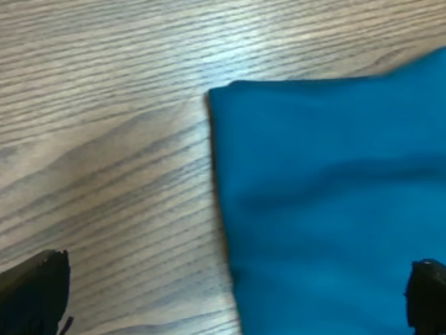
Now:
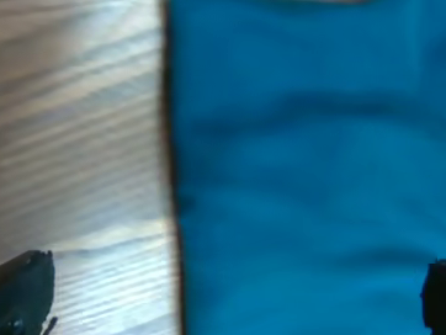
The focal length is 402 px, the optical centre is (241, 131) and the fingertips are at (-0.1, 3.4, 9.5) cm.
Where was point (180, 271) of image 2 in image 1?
out of view
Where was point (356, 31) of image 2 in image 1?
[388, 100]
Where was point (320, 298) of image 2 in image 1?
out of view
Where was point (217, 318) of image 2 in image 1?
out of view
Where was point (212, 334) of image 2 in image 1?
out of view
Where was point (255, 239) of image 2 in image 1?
[308, 309]
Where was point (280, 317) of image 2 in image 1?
out of view
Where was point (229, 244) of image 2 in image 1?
[282, 315]
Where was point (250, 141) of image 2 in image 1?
[294, 212]
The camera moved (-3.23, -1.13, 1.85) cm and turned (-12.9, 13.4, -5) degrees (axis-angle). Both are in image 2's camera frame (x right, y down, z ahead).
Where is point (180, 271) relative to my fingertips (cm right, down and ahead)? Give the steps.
Same point in image 1: out of view, so can't triangulate
Estimated depth ≈ 25.7 cm
Right of the camera = (x - centre x) × depth / focal length = (180 - 241) × 25.7 / 402 = -3.9 cm
Down from the camera = (y - centre y) × depth / focal length = (271 - 131) × 25.7 / 402 = 9.0 cm
Offset = (right, down, depth) - fingertips = (-3.9, 9.0, 25.7) - (-0.1, 3.4, 9.5) = (-3.8, 5.6, 16.2) cm
Between the fingers? no
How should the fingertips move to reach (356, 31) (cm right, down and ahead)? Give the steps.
Same point in image 1: (388, 100)
Lens distortion: small
With the camera's turn undone = (388, 100) rotated by (12.9, -13.4, 5) degrees = (298, 19)
Parallax in x = 298 - 356 = -58 px
Pixels from centre = 298 - 241 = 57 px
Depth = (focal length × move right - pixels from centre × move ahead) / parallax = (402 × (-3.23) - 57 × 1.85) / (-58) = (-1298.46 - 105.45) / (-58) = -1403.91 / (-58) = 24.2 cm
Right of the camera = (x - centre x) × depth / focal length = (356 - 241) × 24.2 / 402 = 6.9 cm
Down from the camera = (y - centre y) × depth / focal length = (31 - 131) × 24.2 / 402 = -6.0 cm
Offset = (right, down, depth) - fingertips = (6.9, -6.0, 24.2) - (-0.1, 3.4, 9.5) = (7.0, -9.4, 14.7) cm
Between the fingers? no
